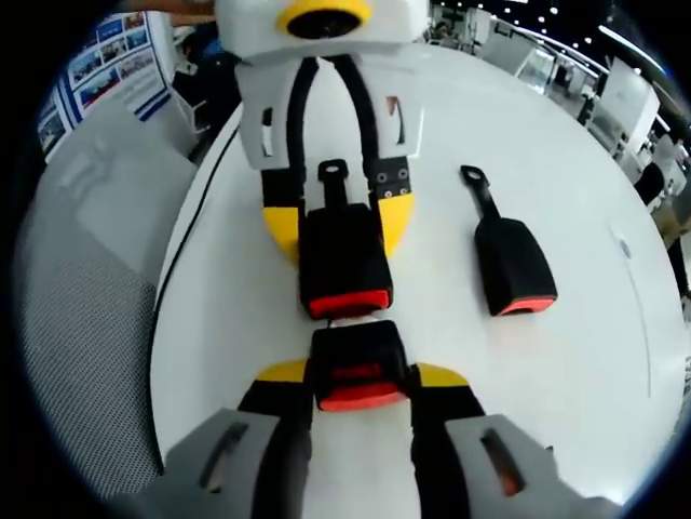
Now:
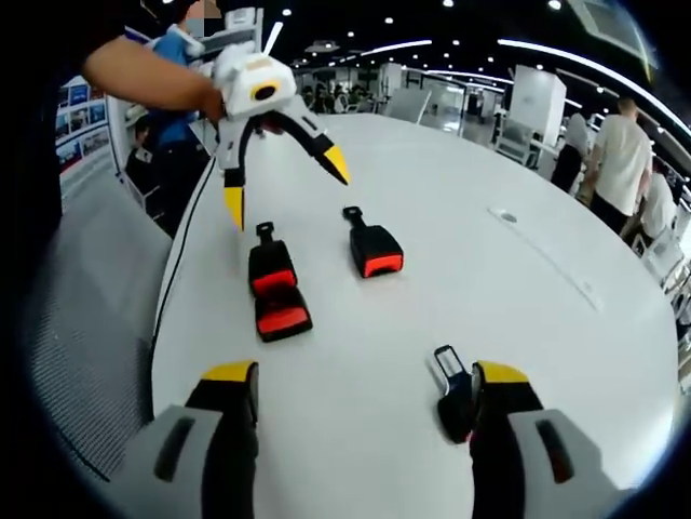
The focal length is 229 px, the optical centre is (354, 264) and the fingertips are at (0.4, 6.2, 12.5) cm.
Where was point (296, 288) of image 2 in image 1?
[391, 326]
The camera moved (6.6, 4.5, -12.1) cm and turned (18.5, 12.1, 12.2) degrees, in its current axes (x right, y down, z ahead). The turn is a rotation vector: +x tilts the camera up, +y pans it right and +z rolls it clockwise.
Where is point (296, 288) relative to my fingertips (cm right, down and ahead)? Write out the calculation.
In image 1: (391, 326)
Lens distortion: small
Corrected for the turn = (391, 326) rotated by (-18.5, -12.1, -12.2) degrees = (367, 408)
Parallax in y = 408 - 288 = 120 px
Pixels from centre = 408 - 264 = 144 px
Depth = (focal length * move down - pixels from centre * move ahead) / parallax = (229 * 4.5 - 144 * (-12.1)) / 120 = (1030.5 - (-1742.4)) / 120 = 2772.9 / 120 = 23.1 cm
Right of the camera ≈ -6.0 cm
Down from the camera ≈ 2.4 cm
Offset = (right, down, depth) - fingertips = (-6.0, 2.4, 23.1) - (0.4, 6.2, 12.5) = (-6.4, -3.8, 10.6) cm
Between the fingers? no
